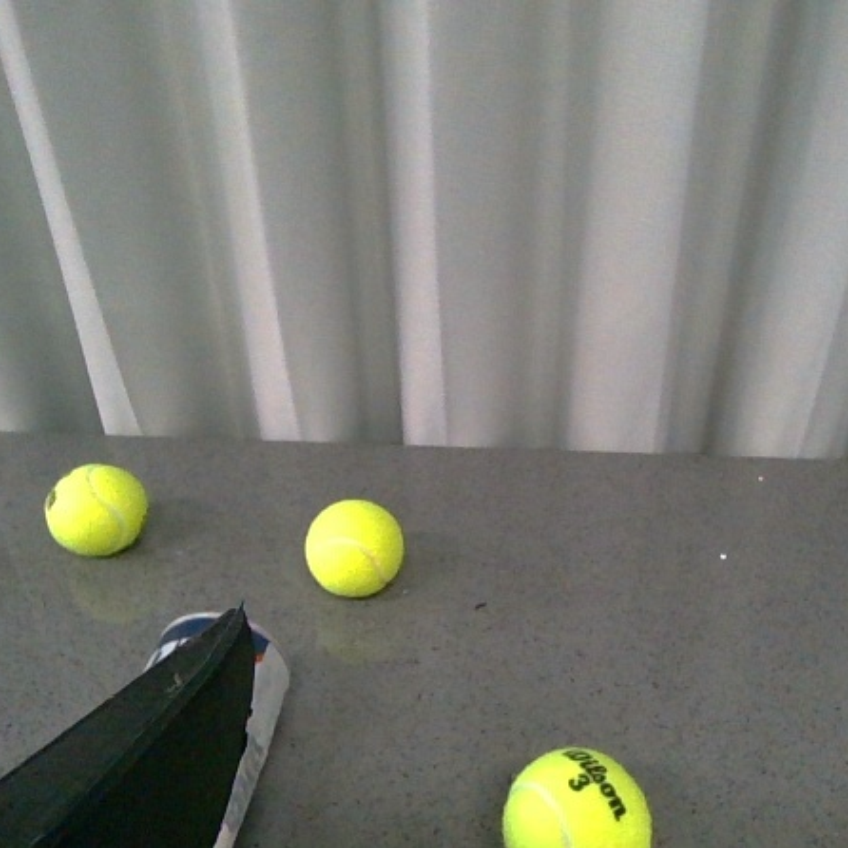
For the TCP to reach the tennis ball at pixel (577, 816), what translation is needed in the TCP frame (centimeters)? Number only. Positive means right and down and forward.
2.6, 21.9, 12.6
